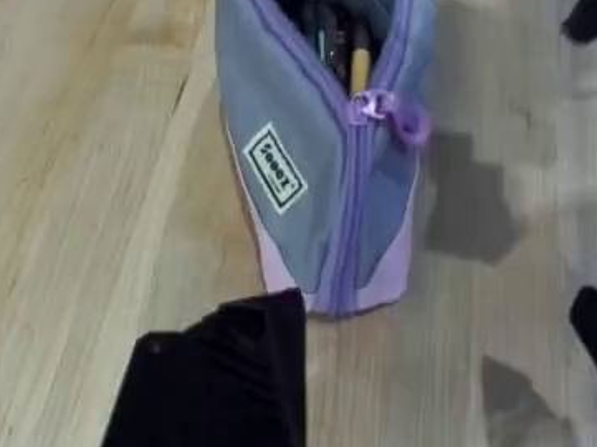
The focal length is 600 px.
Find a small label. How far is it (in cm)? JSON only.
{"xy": [280, 176], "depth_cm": 27.6}
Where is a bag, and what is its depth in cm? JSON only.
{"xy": [324, 143], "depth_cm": 25.4}
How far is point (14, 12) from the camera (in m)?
0.391
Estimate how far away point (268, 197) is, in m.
0.283
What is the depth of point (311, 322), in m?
0.305
